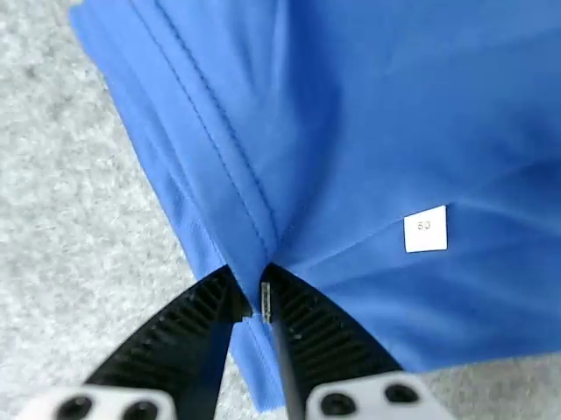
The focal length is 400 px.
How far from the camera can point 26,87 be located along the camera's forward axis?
0.450 feet

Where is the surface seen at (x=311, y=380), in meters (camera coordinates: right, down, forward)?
(0.009, 0.036, 0.083)

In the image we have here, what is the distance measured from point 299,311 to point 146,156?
0.077m

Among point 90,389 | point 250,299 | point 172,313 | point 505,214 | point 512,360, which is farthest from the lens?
point 512,360

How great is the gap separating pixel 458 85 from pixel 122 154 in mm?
117

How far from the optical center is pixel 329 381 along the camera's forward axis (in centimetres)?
8.2

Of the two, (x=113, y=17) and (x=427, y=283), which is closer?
(x=113, y=17)

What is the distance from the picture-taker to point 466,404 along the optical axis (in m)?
0.194

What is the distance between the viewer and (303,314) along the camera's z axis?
0.104 m

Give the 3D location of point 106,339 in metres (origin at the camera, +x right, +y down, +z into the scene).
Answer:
(-0.074, 0.060, 0.181)

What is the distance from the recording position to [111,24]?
0.127 metres

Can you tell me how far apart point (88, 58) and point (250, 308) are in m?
0.098

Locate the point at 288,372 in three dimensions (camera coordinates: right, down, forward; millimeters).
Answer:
(4, 37, 89)

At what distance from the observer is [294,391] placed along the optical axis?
0.269ft

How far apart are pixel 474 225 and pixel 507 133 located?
1.36 inches

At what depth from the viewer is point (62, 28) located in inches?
5.09

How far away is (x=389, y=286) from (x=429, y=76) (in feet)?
0.258

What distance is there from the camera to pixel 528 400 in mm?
192

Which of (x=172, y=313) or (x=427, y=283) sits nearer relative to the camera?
(x=172, y=313)

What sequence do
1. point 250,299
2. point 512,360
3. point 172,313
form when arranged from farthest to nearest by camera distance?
point 512,360 > point 250,299 > point 172,313

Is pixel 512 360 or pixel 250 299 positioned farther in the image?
pixel 512 360

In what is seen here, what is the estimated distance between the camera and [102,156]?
0.146 meters

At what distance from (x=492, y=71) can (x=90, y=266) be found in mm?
163
